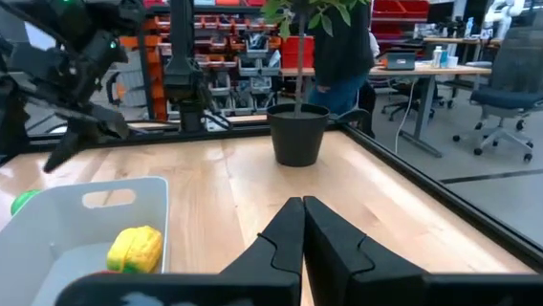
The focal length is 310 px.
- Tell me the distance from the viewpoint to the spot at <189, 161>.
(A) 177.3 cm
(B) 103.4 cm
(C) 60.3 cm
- (C)
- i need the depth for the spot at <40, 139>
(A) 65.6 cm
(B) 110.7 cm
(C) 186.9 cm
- (A)
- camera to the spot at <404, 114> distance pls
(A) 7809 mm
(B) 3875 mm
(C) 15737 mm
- (B)
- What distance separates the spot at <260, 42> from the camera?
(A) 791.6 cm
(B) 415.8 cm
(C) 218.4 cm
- (C)
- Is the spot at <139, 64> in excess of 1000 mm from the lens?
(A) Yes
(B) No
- (A)
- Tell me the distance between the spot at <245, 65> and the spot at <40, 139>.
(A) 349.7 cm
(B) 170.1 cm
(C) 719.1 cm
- (B)
